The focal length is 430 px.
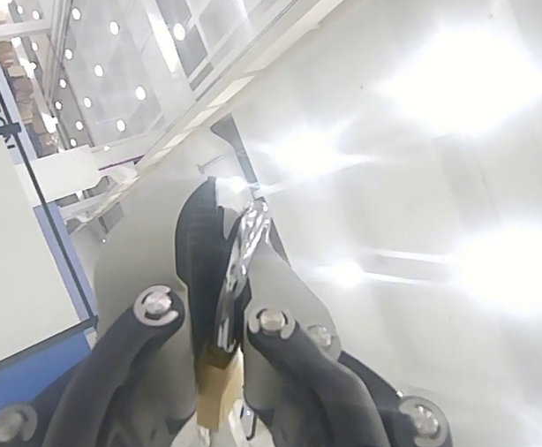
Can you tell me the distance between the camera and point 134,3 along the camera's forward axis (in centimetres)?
554.4

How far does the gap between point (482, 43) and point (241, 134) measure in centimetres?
316.1

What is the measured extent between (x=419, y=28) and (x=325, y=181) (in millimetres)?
1949

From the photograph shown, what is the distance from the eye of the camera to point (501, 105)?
12.809 ft

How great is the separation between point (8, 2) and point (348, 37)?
205.52 inches

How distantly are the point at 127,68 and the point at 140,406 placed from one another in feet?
22.841

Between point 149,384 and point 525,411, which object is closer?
point 149,384

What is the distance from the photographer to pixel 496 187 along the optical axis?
4147mm

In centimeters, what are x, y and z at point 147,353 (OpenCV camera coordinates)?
(-2.4, 2.6, 8.2)

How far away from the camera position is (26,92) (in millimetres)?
6389

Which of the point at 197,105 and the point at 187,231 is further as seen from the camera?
the point at 197,105

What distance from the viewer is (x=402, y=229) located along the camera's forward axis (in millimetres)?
4847

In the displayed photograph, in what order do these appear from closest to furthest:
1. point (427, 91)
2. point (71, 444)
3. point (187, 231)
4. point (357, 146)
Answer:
1. point (71, 444)
2. point (187, 231)
3. point (427, 91)
4. point (357, 146)

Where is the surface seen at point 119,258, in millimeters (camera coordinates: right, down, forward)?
(-38, 9, 104)

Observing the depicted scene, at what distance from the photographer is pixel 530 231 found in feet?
13.415

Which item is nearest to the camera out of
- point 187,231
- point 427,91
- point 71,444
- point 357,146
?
point 71,444

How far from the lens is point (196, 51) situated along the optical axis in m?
5.590

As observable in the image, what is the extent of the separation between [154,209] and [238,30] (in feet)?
17.947

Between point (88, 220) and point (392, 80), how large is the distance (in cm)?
541.8

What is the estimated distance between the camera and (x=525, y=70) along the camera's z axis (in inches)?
146.35

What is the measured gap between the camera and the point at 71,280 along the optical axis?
2796 mm

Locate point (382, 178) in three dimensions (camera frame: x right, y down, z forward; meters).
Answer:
(1.238, -0.497, 4.818)

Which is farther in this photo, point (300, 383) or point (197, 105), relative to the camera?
point (197, 105)
